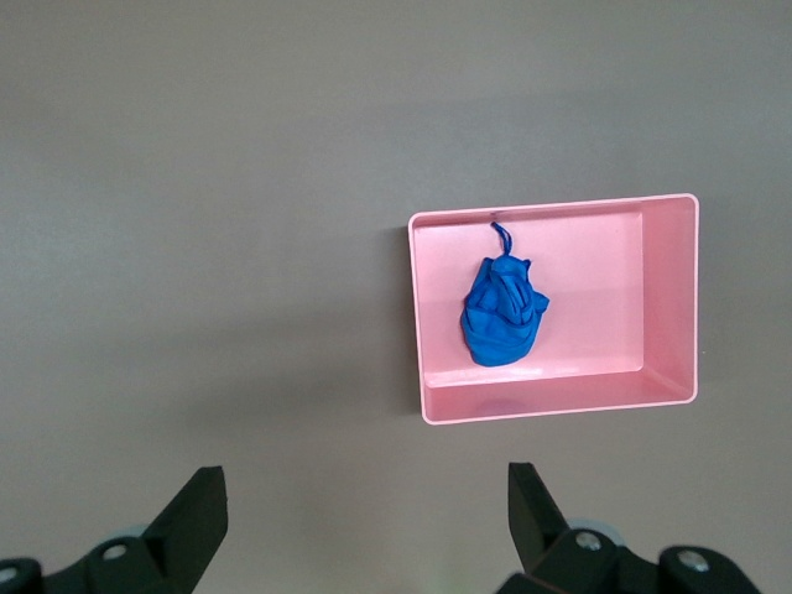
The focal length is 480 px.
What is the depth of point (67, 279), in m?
0.613
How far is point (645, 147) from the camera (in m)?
0.599
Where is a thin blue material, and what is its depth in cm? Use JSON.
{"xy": [501, 316], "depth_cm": 59.8}
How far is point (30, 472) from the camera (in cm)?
65.1
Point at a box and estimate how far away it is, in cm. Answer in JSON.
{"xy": [614, 266], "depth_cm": 62.2}
